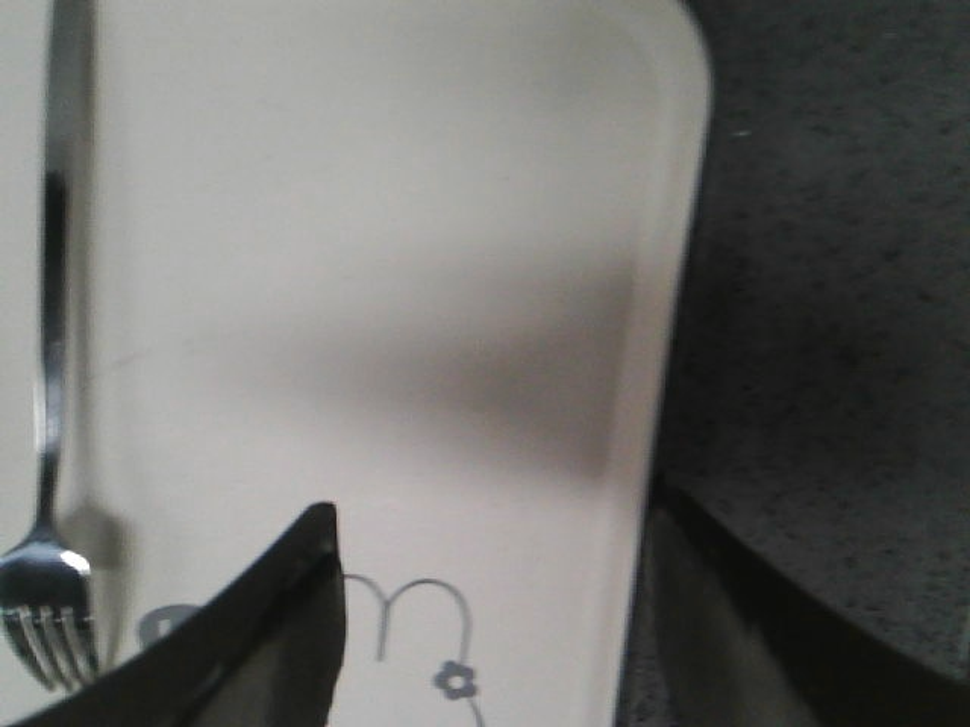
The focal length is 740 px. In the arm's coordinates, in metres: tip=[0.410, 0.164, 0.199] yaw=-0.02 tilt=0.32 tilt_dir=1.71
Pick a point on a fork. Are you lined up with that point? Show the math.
Fork: at (46, 599)
Spot straight below the gripper: (512, 452)
Error right in the picture ≈ -0.119 m
Error up in the picture ≈ -0.033 m
Picture right, in the arm's axes = (cos(yaw), sin(yaw)) = (cos(-0.02), sin(-0.02)) = (1.000, -0.020)
Picture up, in the arm's axes = (-sin(yaw), cos(yaw)) = (0.020, 1.000)
Move = error right × picture right + error up × picture up = -0.119 × (1.000, -0.020) + (-0.033) × (0.020, 1.000) = (-0.120, -0.031) m
Goal = tip + move = (0.410, 0.164) + (-0.120, -0.031) = (0.290, 0.133) m
Distance to move = √((-0.120)² + (-0.031)²) = 0.124 m
Lined up (within 0.02 m)? 0.124 ≥ 0.02, so no
